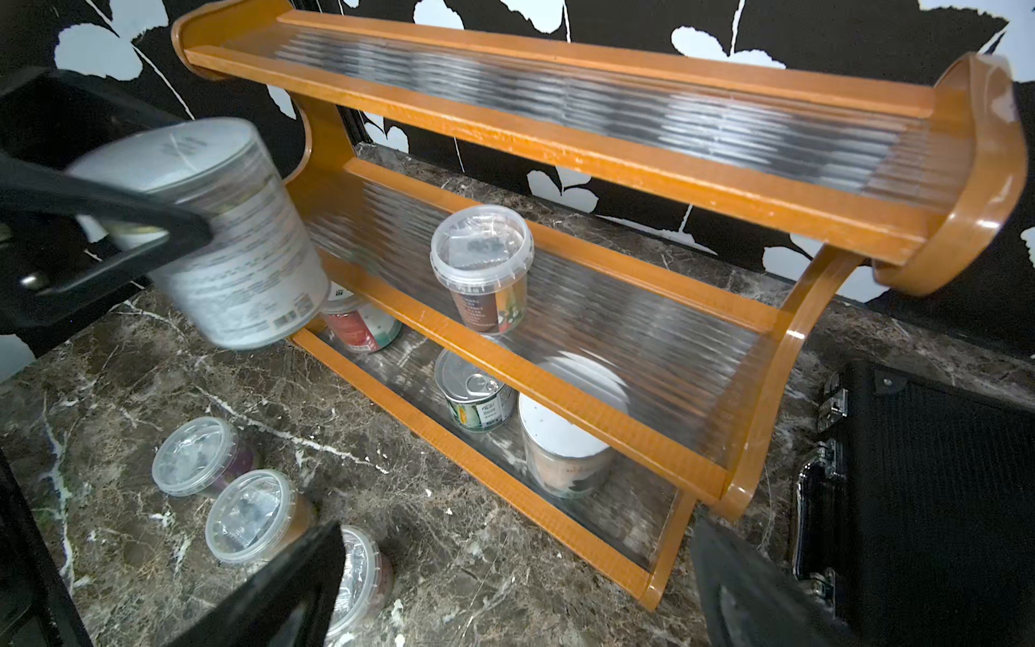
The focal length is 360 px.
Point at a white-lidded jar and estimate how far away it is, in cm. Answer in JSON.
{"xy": [483, 248], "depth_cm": 24.4}
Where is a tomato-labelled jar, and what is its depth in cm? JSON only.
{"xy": [364, 327], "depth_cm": 41.9}
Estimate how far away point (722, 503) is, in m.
0.192
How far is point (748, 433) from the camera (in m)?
0.197
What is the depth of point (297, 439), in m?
0.414
